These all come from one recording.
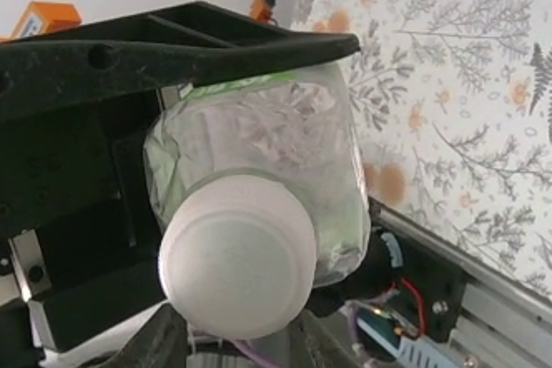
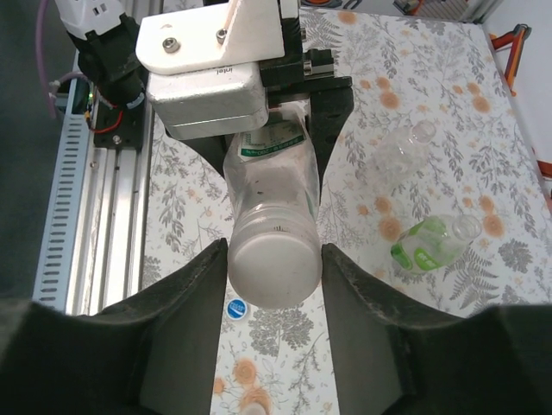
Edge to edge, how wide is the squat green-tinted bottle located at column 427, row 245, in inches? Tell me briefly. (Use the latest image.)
Around 2.5in, I'd say.
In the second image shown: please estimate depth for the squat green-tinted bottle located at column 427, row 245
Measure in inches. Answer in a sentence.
It's about 17.0in away.
